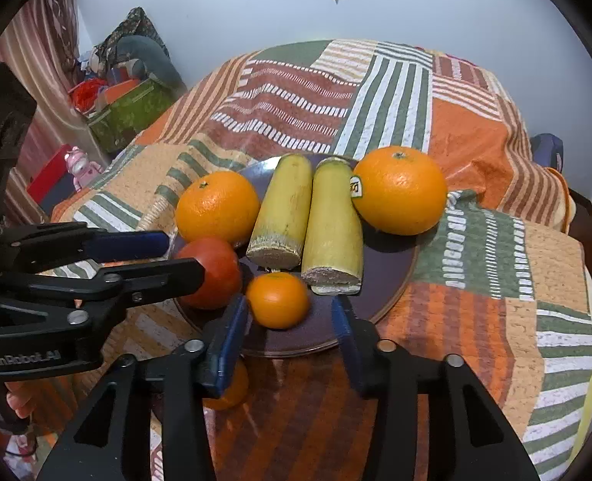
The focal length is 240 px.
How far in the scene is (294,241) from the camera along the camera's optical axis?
0.476 feet

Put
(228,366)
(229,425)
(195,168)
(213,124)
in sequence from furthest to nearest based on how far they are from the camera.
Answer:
(213,124)
(195,168)
(229,425)
(228,366)

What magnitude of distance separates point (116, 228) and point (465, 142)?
1.402 ft

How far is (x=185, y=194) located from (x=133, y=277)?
0.334ft

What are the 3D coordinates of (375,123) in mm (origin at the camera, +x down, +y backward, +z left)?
(-140, -248, -96)

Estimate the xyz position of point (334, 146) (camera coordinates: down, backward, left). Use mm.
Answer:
(-107, -255, -45)

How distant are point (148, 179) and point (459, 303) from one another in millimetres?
373

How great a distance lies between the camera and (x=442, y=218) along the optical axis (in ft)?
0.503

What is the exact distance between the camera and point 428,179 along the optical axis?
4.63 inches

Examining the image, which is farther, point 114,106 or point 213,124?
point 114,106

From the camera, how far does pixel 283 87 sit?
27.8 centimetres

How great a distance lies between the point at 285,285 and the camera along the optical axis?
0.419 feet

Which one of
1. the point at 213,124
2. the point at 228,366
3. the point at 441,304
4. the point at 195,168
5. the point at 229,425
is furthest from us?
the point at 213,124

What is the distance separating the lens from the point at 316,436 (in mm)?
94

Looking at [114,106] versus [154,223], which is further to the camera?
[114,106]

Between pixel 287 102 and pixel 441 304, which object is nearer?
pixel 441 304

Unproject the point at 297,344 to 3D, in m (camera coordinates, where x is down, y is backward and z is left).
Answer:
(0.056, -0.120, -0.001)

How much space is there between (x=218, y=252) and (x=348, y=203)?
0.289 ft

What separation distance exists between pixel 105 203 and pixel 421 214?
0.352 metres

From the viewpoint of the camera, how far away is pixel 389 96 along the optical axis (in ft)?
0.865

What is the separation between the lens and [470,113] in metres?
0.225

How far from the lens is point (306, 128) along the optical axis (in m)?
0.271

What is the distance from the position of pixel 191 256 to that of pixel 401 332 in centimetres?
13.0
